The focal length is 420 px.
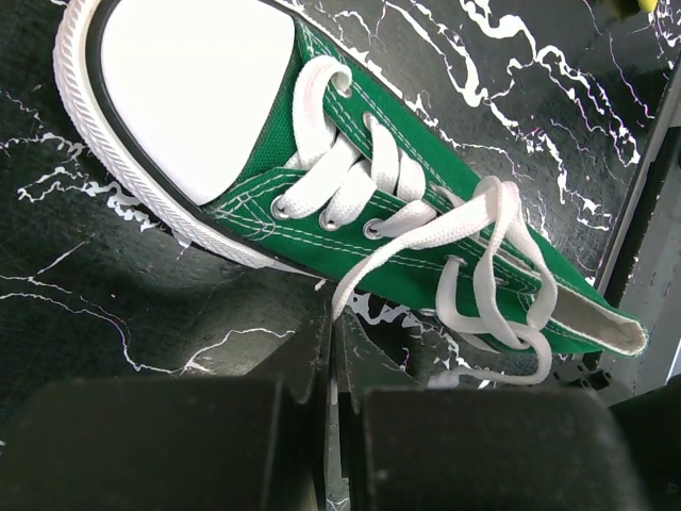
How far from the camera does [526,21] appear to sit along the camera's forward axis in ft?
0.791

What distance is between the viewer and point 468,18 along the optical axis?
0.219 m

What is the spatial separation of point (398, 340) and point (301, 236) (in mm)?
104

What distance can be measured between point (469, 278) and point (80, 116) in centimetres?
14.3

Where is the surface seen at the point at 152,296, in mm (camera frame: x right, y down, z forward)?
(-72, 14, 158)

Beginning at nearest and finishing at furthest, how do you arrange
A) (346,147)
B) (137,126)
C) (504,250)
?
(137,126), (346,147), (504,250)

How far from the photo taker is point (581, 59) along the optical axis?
0.892ft

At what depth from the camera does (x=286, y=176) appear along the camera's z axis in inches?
5.07

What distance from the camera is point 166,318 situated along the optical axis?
16.2cm

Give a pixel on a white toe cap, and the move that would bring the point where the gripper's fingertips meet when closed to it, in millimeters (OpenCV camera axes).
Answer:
(192,91), offset (-41, -67, -32)

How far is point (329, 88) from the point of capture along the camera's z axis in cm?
13.6

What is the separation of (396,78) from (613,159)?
205mm

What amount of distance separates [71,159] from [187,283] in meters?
0.059

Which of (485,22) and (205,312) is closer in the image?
(205,312)

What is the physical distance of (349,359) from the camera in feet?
0.300

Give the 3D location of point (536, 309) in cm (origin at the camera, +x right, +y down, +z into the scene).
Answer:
(7.8, 2.0, 16.5)

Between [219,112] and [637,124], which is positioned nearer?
[219,112]

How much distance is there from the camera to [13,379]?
0.456ft
